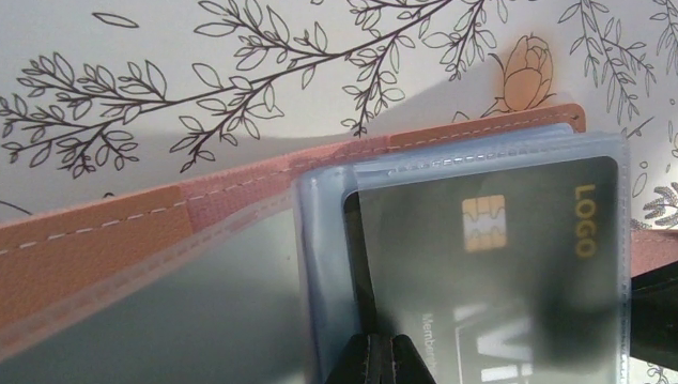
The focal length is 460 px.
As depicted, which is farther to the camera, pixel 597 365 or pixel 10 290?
pixel 597 365

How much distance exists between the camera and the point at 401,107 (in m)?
0.095

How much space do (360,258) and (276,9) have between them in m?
0.048

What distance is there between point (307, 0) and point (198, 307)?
2.26 inches

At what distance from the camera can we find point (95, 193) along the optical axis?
0.074 metres

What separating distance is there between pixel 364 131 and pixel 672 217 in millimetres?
121

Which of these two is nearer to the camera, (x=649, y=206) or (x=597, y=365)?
(x=597, y=365)

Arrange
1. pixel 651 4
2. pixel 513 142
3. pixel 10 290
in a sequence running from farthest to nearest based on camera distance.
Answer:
1. pixel 651 4
2. pixel 513 142
3. pixel 10 290

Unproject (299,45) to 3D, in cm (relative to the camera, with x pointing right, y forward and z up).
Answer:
(-0.7, 8.4, 2.6)

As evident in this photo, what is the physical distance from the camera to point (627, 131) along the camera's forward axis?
5.07 inches

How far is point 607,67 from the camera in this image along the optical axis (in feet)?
0.397

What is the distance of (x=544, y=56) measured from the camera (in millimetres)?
110

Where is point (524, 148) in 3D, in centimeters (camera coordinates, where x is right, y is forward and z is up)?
(3.7, 8.9, 0.9)

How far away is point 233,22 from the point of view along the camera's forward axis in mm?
79

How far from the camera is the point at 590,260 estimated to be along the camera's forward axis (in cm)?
9.3

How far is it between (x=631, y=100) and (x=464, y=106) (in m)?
0.063

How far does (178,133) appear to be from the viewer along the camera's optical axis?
78 mm
